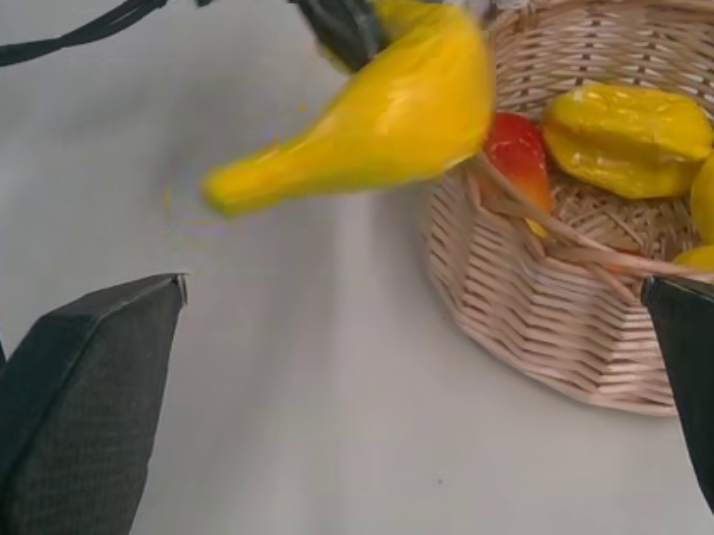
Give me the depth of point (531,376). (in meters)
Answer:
About 0.300 m
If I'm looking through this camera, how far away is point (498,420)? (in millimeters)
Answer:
About 297 mm
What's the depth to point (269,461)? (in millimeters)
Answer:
About 292 mm
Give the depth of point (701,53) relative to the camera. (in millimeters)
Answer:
About 341 mm
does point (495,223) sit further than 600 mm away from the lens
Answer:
No
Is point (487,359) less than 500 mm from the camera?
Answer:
Yes
